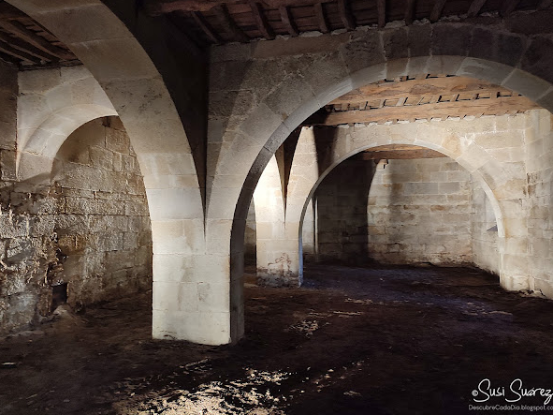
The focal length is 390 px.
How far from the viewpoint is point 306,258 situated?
380 inches

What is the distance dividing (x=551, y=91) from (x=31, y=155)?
4673mm

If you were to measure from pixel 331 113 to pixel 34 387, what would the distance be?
450cm

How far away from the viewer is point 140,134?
3094 mm

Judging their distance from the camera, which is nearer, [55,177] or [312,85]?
[312,85]

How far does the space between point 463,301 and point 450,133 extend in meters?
2.44

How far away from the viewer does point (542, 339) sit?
11.5 feet

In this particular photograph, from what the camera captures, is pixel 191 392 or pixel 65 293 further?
pixel 65 293

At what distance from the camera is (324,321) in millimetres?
4190

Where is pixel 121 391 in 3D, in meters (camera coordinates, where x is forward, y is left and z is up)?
(2.48, 0.97, -1.15)

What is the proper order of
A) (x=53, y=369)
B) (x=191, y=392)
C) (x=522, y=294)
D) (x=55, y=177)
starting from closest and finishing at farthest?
(x=191, y=392) < (x=53, y=369) < (x=55, y=177) < (x=522, y=294)

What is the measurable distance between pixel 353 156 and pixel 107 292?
5803mm

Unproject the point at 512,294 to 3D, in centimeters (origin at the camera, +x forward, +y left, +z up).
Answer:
(553, -333, -123)

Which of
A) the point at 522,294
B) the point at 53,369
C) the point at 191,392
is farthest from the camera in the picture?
the point at 522,294

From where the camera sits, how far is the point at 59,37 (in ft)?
7.99

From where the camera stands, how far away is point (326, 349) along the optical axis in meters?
3.26

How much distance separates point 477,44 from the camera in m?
2.78

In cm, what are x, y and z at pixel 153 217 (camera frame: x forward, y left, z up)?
(340, 105, -9)

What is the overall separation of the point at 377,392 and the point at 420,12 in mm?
2574

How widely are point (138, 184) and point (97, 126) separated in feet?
3.44

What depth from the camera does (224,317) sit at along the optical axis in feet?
10.7

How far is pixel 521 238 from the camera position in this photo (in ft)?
18.2

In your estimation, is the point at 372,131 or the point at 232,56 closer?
the point at 232,56
